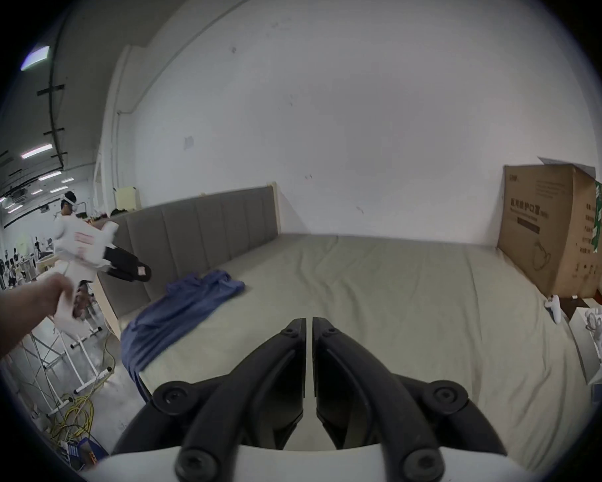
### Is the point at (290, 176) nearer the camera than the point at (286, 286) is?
No.

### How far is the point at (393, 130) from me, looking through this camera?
About 87 centimetres.

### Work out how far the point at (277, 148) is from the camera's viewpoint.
About 124 centimetres.

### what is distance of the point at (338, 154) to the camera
About 107 centimetres.

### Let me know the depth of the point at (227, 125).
About 138 centimetres.

